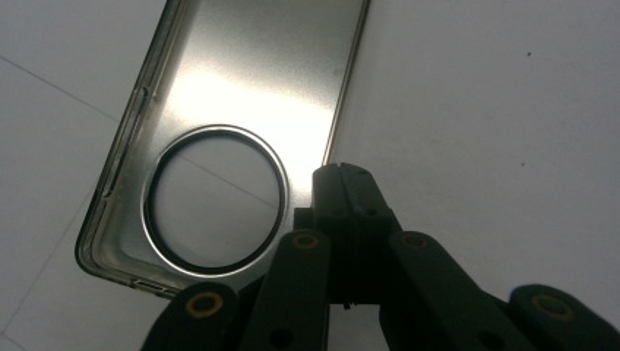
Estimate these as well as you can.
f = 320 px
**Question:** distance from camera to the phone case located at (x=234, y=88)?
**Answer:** About 12.9 centimeters.

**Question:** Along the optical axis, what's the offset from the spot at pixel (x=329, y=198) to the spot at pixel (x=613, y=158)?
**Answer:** About 2.8 centimeters.

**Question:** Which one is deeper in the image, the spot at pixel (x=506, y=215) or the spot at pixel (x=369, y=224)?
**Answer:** The spot at pixel (x=506, y=215).

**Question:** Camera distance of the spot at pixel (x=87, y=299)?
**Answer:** About 12.3 centimeters.

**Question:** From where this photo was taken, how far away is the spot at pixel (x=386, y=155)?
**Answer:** About 12.0 centimeters.

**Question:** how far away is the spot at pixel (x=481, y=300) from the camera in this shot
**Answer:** About 5.3 centimeters.

